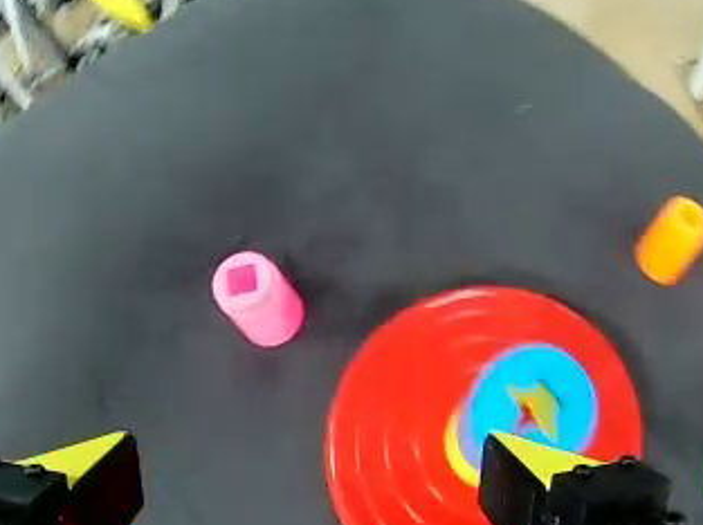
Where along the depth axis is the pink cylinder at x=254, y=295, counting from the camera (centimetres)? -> 24.4 centimetres
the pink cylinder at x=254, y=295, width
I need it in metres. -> 0.037 metres
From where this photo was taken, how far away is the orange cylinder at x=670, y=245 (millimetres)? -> 224 millimetres
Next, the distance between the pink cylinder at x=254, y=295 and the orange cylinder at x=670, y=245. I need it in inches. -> 9.5 inches
